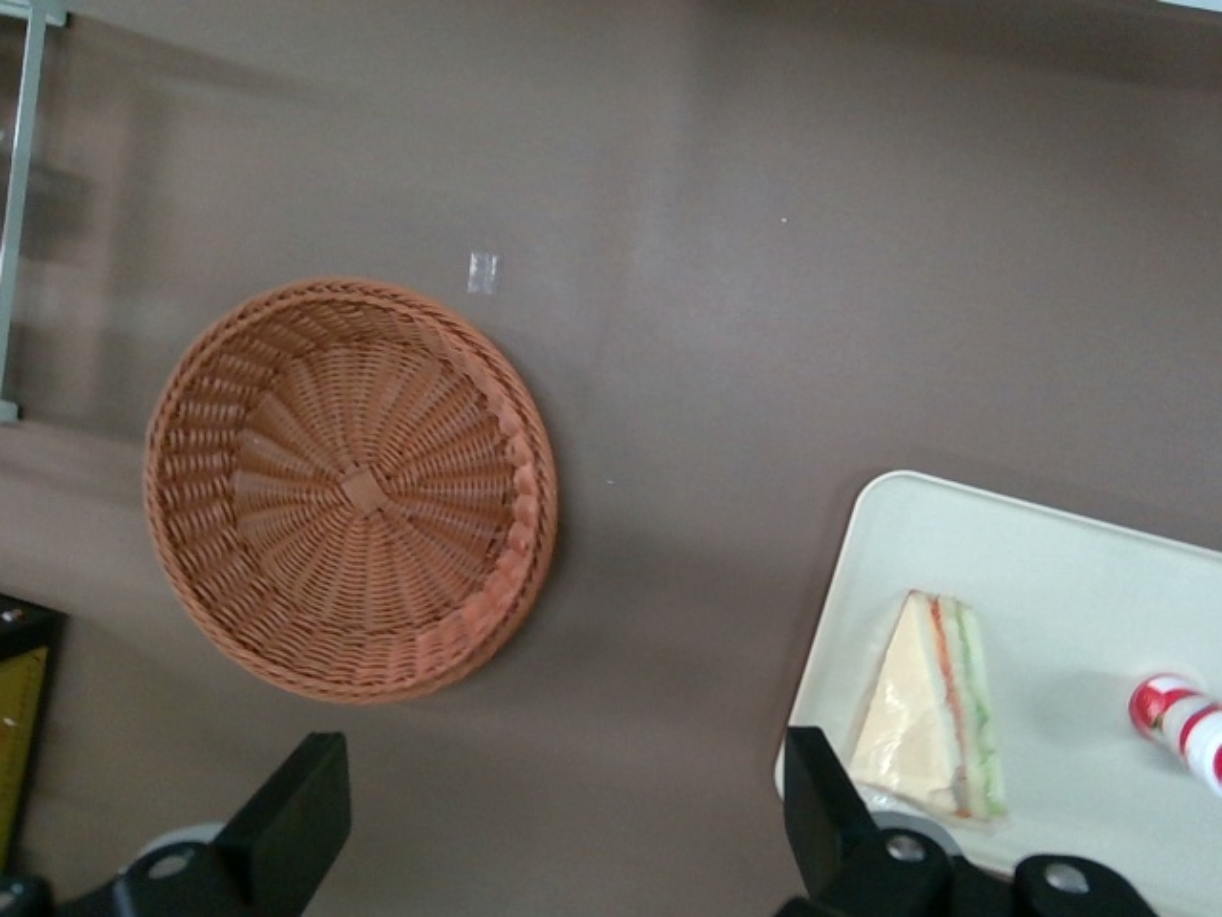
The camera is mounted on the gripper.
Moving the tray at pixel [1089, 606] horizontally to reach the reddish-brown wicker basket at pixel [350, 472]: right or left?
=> left
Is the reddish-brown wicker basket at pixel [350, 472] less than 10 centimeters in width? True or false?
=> false
